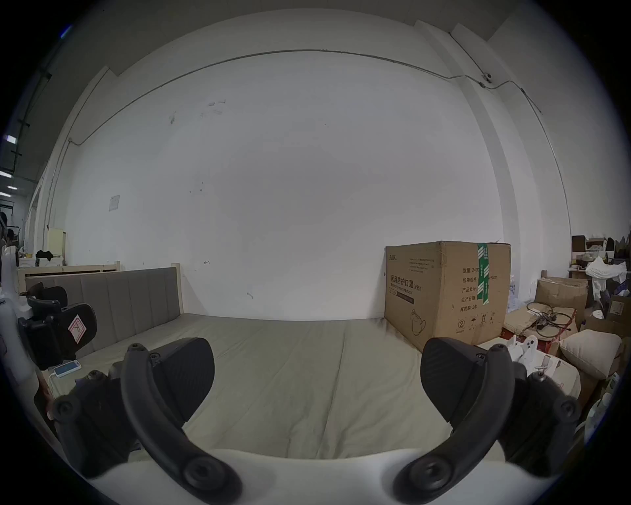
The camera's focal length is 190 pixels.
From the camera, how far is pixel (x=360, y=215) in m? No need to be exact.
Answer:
1.2m
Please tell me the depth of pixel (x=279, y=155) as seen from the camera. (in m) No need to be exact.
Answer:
1.2m
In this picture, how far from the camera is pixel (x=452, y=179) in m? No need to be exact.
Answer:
1.2m
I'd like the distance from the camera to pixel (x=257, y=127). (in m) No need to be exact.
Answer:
1.2m
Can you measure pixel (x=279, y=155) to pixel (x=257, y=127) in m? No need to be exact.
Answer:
0.4m
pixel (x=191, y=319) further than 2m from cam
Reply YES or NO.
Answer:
NO
